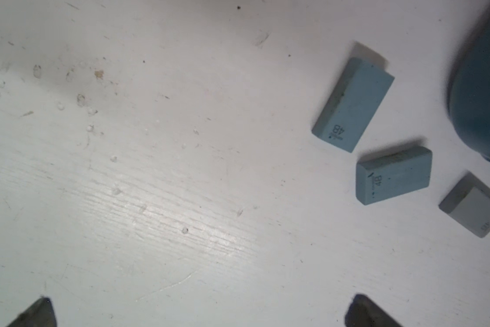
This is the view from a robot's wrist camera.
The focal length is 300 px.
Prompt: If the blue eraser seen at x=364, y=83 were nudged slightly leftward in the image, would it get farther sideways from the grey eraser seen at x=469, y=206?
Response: yes

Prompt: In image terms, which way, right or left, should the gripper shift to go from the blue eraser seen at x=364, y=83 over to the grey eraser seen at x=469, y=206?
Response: right

